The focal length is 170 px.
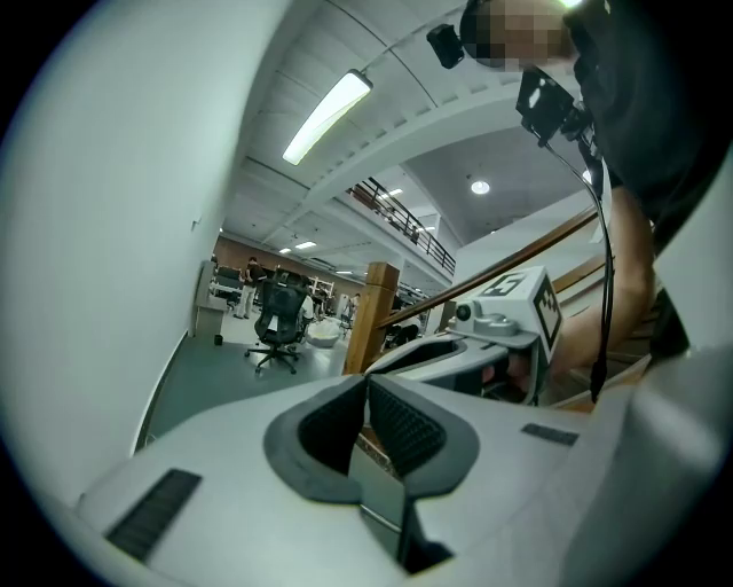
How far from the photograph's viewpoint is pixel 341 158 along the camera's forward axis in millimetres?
1768

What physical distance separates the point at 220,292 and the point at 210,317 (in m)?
3.015

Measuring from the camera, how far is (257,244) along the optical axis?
516.8 centimetres

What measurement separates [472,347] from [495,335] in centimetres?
2.4

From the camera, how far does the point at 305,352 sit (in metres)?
2.695

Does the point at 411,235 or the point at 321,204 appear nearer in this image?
the point at 321,204

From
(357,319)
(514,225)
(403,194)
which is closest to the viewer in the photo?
(357,319)

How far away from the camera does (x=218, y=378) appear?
1218 millimetres

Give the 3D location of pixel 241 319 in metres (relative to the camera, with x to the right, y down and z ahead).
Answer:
(-3.137, 0.680, 3.736)

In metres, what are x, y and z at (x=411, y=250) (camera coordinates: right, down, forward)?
(1.132, -1.053, 4.234)

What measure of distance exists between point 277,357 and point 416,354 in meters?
2.525

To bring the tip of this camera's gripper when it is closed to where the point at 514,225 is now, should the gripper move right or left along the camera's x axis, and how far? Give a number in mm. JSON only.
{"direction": "right", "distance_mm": 1867}

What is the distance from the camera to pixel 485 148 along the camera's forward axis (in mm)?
2229

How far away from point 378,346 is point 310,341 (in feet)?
9.777

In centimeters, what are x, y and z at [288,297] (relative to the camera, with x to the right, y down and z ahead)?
(-86.2, 6.0, 179.3)

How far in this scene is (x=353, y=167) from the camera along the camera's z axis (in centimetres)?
167.8

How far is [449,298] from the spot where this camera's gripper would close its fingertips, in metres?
0.803

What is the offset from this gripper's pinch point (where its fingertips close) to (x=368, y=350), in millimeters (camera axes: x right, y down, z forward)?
(0, 302, 913)

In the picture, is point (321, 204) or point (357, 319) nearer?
point (357, 319)

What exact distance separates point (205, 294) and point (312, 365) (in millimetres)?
1771

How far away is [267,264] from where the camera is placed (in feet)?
17.599

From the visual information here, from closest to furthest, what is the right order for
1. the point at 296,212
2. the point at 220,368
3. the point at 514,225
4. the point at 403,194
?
the point at 220,368 < the point at 514,225 < the point at 296,212 < the point at 403,194

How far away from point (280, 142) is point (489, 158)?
11.796 ft

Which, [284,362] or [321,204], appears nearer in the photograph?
[284,362]

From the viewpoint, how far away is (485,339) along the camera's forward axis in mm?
124

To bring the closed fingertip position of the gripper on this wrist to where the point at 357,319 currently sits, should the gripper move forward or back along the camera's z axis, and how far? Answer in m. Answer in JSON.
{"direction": "forward", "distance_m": 0.991}

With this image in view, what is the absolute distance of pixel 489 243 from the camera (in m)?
1.930
